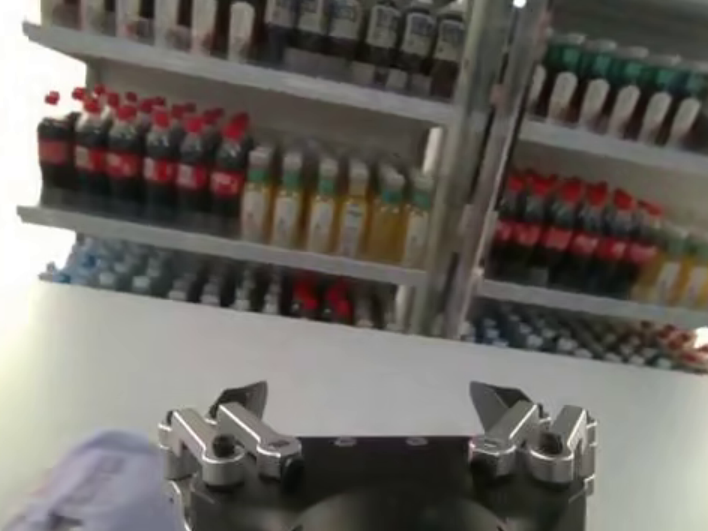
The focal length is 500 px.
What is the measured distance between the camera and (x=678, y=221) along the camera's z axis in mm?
1273

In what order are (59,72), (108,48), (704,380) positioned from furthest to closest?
(59,72) → (108,48) → (704,380)

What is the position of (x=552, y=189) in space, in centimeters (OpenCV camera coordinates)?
(46.4, -17.7, 117.1)

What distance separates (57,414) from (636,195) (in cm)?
160.8

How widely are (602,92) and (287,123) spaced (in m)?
0.77

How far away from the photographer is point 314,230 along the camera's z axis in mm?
1090

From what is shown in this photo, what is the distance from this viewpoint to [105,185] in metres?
1.04

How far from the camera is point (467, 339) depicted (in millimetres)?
1213

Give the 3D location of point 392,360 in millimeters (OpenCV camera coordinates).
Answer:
(41, 103, 537)

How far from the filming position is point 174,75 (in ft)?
4.22

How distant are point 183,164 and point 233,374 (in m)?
0.70

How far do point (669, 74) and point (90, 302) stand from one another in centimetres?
122.4

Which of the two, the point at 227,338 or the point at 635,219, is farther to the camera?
the point at 635,219

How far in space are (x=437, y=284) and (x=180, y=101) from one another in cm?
83.0

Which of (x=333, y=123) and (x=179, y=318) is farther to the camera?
(x=333, y=123)

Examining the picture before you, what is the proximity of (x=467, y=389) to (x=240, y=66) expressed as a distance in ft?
2.56

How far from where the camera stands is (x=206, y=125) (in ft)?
3.46

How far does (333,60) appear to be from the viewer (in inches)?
40.24

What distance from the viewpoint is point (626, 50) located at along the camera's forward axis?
1.09 m

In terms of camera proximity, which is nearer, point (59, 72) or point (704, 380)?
point (704, 380)

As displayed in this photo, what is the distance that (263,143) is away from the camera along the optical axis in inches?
46.13

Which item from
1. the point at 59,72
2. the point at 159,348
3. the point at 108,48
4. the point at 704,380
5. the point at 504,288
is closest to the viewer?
the point at 159,348

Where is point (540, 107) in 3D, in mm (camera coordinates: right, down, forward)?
(414, -350, 1109)
